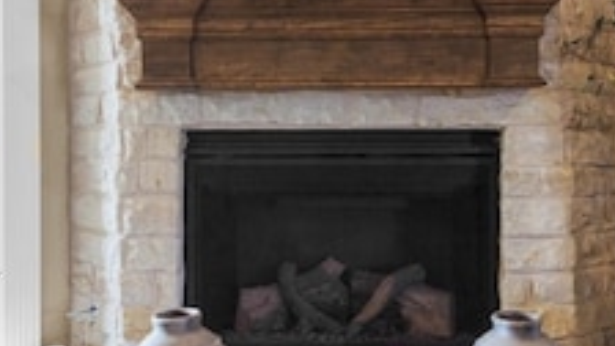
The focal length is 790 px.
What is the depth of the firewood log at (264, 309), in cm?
252.5
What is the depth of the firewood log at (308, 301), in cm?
253.7
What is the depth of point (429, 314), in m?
2.512
